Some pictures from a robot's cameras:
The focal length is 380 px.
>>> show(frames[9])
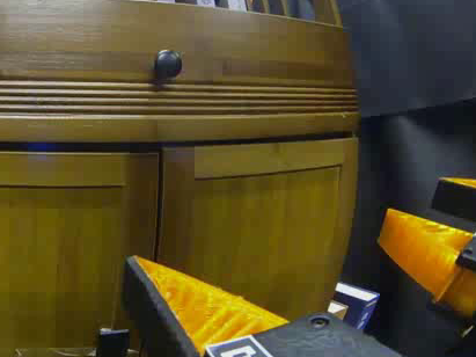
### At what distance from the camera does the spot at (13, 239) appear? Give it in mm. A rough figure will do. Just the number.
256

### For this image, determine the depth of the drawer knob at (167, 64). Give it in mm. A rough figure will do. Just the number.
297

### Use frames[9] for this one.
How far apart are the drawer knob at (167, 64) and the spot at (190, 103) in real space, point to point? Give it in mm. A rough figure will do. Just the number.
46

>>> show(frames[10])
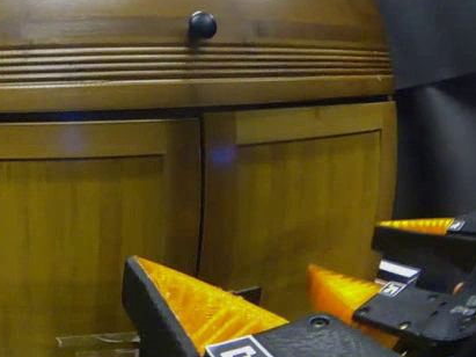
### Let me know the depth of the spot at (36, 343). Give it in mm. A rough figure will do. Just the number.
276

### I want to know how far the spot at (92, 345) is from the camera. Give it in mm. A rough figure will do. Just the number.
303

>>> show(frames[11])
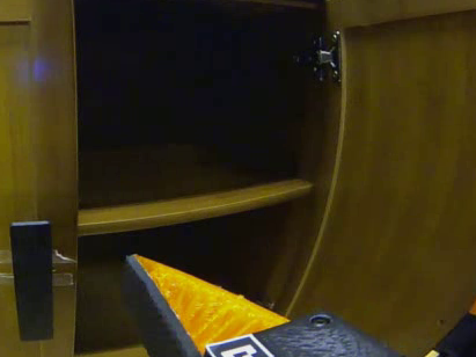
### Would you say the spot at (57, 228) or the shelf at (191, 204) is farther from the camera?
shelf at (191, 204)

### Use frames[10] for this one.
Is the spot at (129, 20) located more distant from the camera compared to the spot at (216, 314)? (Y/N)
Y

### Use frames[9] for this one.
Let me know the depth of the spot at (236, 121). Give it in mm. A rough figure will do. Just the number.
354

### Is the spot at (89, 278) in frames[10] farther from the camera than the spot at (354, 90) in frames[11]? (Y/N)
N

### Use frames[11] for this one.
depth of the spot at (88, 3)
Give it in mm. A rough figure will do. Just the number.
244

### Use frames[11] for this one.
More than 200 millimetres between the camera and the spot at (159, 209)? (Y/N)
Y

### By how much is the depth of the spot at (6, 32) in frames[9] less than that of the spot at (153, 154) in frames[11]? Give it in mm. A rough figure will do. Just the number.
249

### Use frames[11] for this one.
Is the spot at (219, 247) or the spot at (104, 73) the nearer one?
spot at (104, 73)

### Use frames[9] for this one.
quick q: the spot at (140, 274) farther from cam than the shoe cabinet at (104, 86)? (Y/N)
N

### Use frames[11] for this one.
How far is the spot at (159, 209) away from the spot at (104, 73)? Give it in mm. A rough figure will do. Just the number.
287

